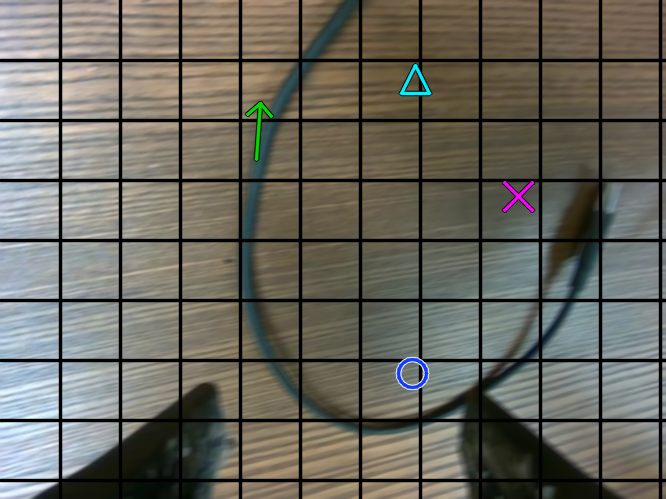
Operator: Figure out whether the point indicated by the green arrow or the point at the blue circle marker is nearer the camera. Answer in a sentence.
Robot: The point indicated by the green arrow is closest.
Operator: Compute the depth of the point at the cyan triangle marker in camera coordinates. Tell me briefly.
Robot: Close to 16.0cm.
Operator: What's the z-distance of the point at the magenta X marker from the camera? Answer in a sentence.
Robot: It's 18.6cm away.
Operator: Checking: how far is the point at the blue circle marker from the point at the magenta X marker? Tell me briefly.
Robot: About 9.0cm apart.
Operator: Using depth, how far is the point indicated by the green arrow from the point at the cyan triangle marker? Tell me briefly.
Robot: Close to 5.6cm.
